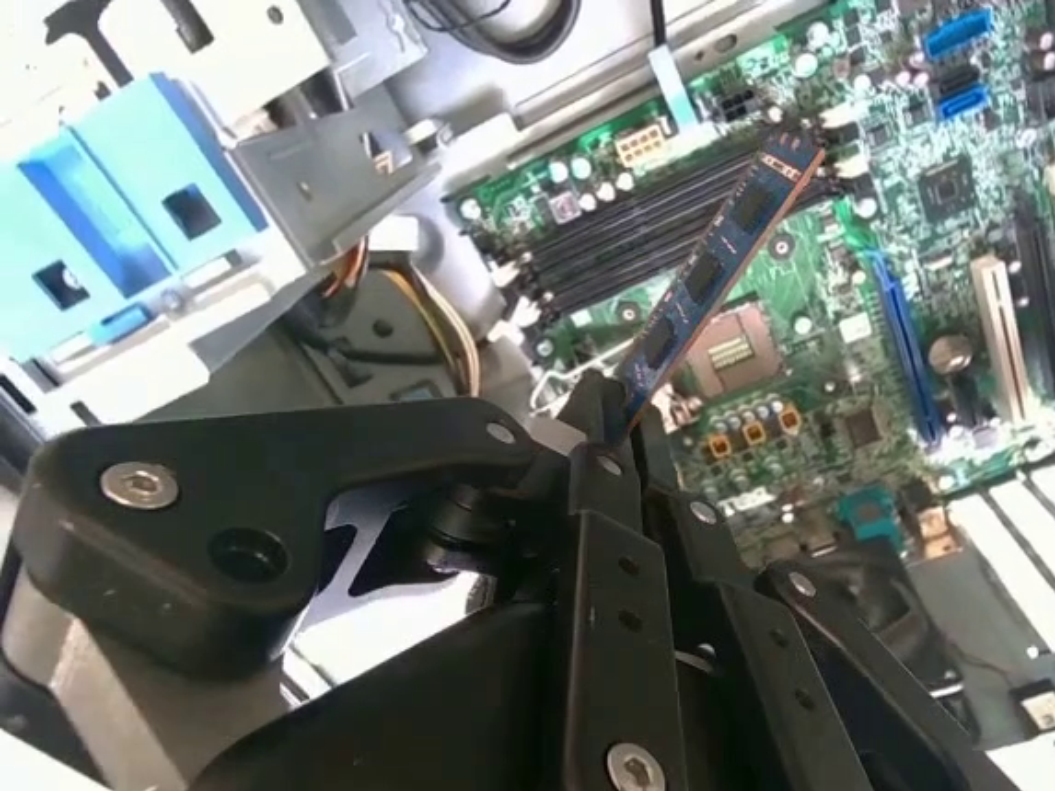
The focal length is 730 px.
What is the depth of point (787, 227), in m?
0.322
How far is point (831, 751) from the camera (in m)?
0.075
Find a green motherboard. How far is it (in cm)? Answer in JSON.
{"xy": [897, 357], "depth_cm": 35.1}
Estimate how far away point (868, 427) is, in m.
0.369
